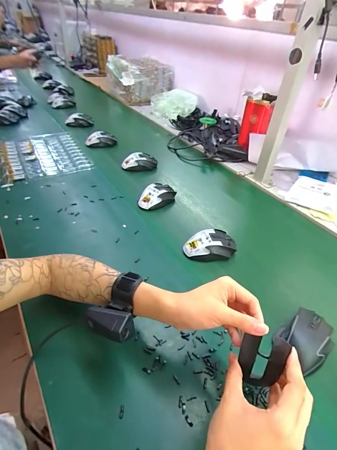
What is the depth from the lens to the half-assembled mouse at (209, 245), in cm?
57.9
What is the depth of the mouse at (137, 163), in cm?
86.4
